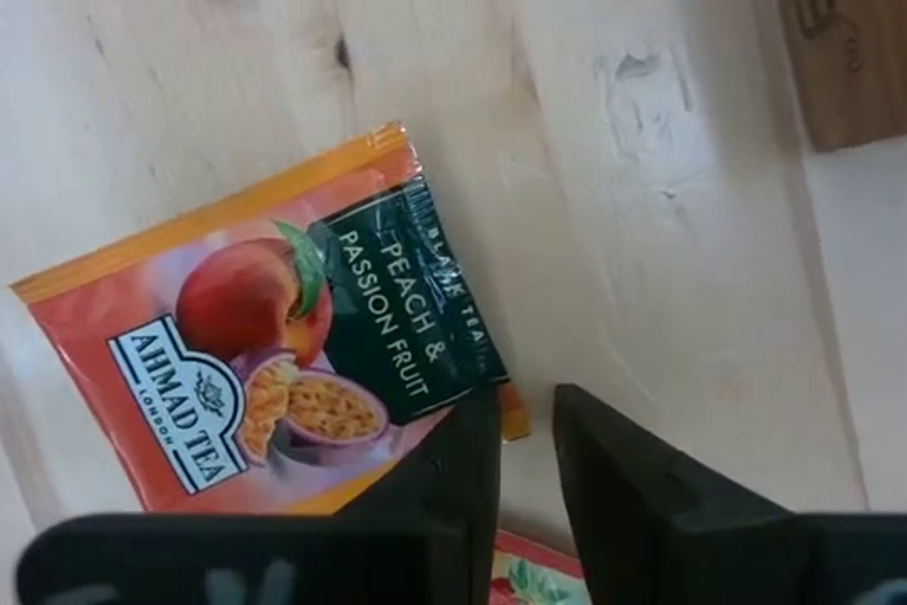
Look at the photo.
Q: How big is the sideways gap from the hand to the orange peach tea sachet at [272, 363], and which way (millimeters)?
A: left: 47 mm
